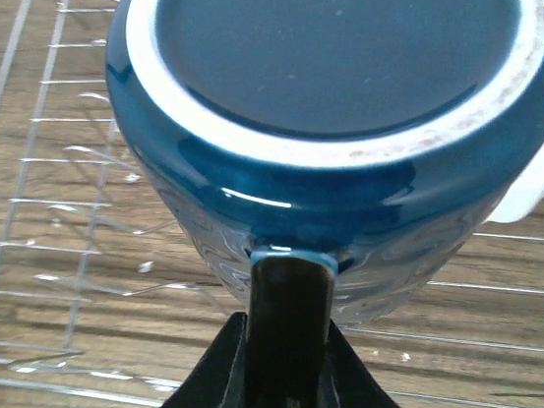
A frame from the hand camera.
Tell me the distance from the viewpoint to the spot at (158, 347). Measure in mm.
Depth: 249 mm.

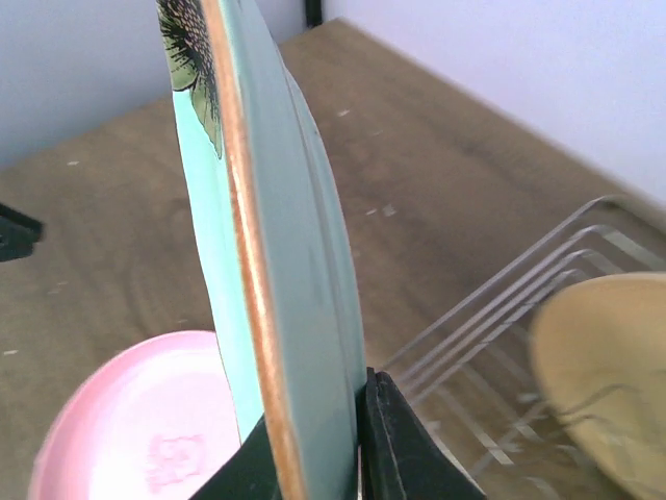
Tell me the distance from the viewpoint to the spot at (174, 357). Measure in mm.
Depth: 363 mm.

